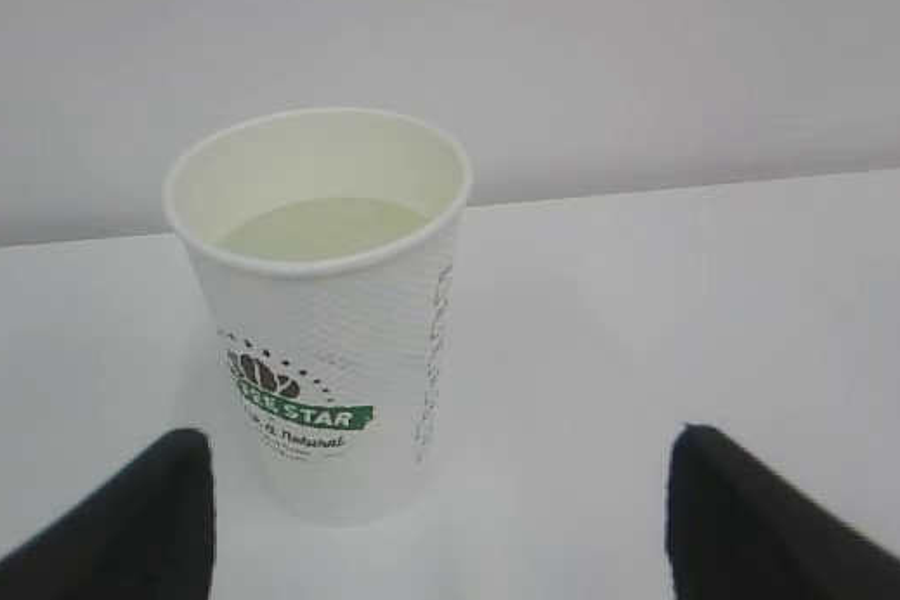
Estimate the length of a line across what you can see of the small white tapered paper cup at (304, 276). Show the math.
Physical size ≈ 12.5 cm
Edge pixels: (274, 491), (328, 110)
Apparent size = √((328 − 274)² + (491 − 110)²) = 385 px
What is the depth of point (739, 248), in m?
0.403
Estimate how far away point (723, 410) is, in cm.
31.6
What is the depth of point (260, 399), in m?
0.243
